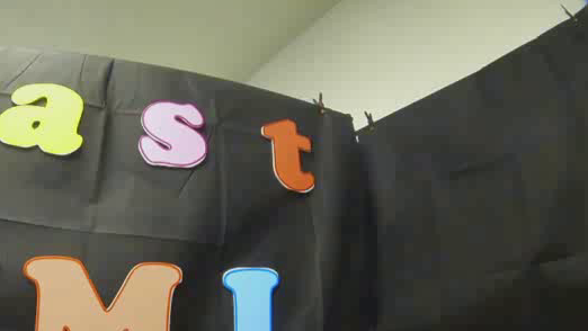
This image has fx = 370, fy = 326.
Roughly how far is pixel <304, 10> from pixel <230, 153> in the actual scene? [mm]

~1453 mm

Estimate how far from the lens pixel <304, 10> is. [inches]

~76.2 in

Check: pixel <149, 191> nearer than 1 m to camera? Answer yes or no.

yes

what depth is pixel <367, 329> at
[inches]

~31.9 in

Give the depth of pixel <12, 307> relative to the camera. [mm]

~452 mm

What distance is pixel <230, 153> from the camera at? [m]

~0.903 m

